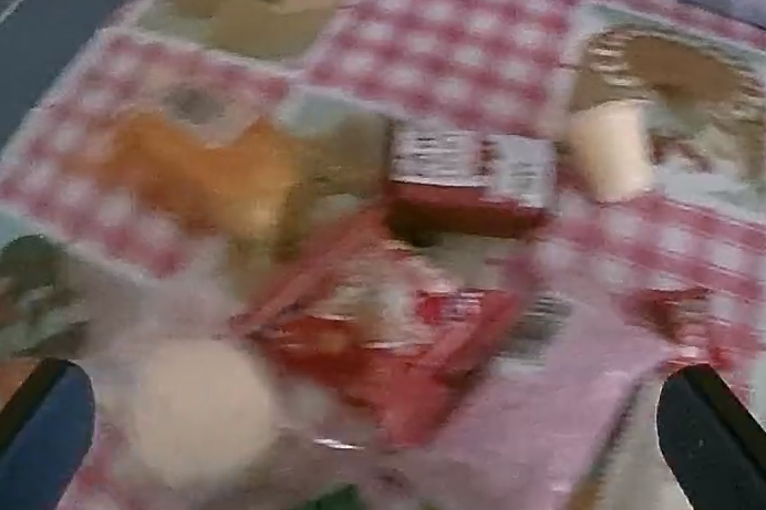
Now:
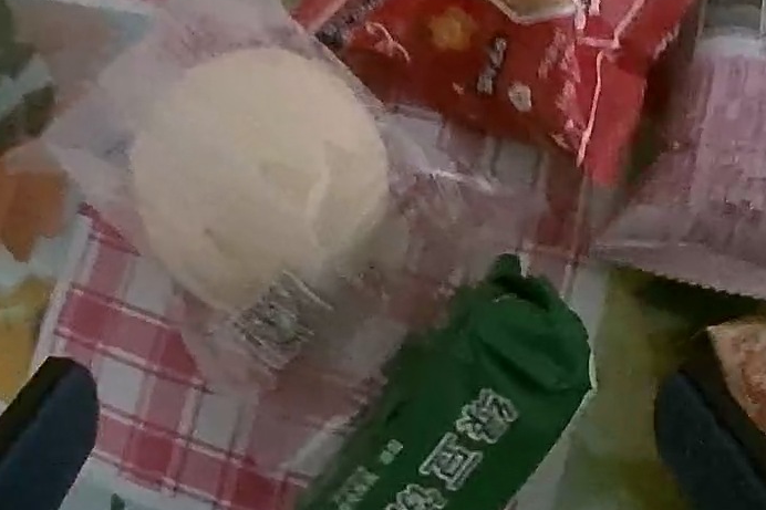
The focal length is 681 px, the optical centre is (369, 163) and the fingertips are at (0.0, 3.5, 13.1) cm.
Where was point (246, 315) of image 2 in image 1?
[182, 490]
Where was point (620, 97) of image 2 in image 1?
[427, 398]
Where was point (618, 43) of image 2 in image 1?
[434, 365]
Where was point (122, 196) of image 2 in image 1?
[124, 412]
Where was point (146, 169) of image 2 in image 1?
[139, 394]
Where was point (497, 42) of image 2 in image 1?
[355, 355]
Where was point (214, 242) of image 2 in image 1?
[170, 450]
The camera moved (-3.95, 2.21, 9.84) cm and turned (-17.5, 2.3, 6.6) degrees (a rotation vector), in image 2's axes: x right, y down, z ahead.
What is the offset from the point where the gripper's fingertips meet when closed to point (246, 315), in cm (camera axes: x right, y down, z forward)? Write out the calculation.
Same point in image 1: (182, 490)
Lens distortion: too large to triangulate
Estimated depth ≈ 12.9 cm
Right of the camera = (x − centre x) × depth / focal length = (246 − 369) × 12.9 / 681 = -2.3 cm
Down from the camera = (y − centre y) × depth / focal length = (315 − 163) × 12.9 / 681 = 2.9 cm
Offset = (right, down, depth) − fingertips = (-2.3, 2.9, 12.9) − (0.0, 3.5, 13.1) = (-2.3, -0.6, -0.2) cm
Would the fingertips close on that exact spot? maybe
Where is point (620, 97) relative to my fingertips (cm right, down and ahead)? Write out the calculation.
Same point in image 1: (427, 398)
Lens distortion: small
Without the rotation = (427, 398) rotated by (17.5, -2.3, -6.6) degrees = (411, 175)
Parallax in x = 411 − 620 = -209 px
Pixels from centre = 411 − 369 = 42 px
Depth = (focal length × move right − pixels from centre × move ahead) / parallax = (681 × (-3.95) − 42 × 9.84) / (-209) = (-2689.95 − 413.28) / (-209) = -3103.23 / (-209) = 14.8 cm
Right of the camera ≈ 5.8 cm
Down from the camera ≈ -1.5 cm
Offset = (right, down, depth) − fingertips = (5.8, -1.5, 14.8) − (0.0, 3.5, 13.1) = (5.8, -5.0, 1.7) cm
Would the fingertips close on that exact spot? no
